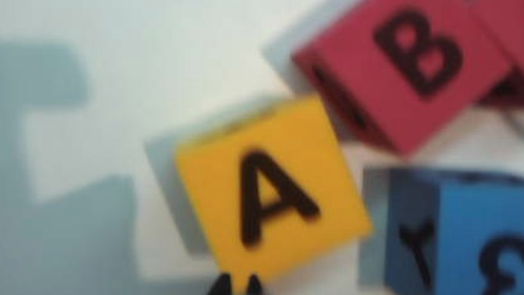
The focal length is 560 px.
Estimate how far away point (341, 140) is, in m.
0.23
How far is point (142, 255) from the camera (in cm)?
21.7
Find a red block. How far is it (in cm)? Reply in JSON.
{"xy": [408, 56], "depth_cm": 18.8}
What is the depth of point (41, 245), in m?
0.21
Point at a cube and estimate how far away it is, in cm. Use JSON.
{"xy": [479, 255], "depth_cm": 18.6}
